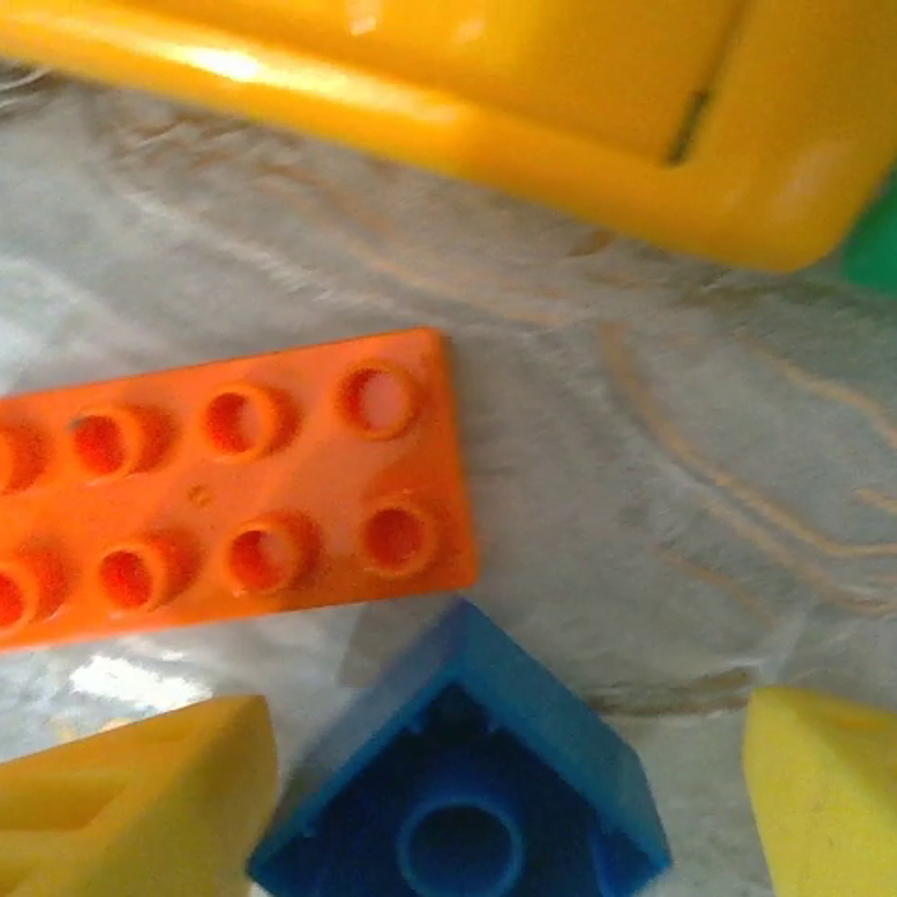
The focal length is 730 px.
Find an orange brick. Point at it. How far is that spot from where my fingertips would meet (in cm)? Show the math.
Where the fingertips would meet: at (509, 725), depth ≈ 9.3 cm
Orange brick: at (284, 481), depth ≈ 8.7 cm
Forward = object depth - fingertip depth = 8.7 - 9.3 = -0.6 cm
Right of the fingertips ≈ -2.7 cm
Down from the fingertips ≈ -3.2 cm
Total distance = √(forward² + right² + down²) = √((-0.6)² + (-2.7)² + (-3.2)²) = 4.2 cm
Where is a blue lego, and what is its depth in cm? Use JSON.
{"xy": [468, 780], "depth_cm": 7.8}
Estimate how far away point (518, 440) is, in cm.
9.6
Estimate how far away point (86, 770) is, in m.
0.071
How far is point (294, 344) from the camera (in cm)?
9.6
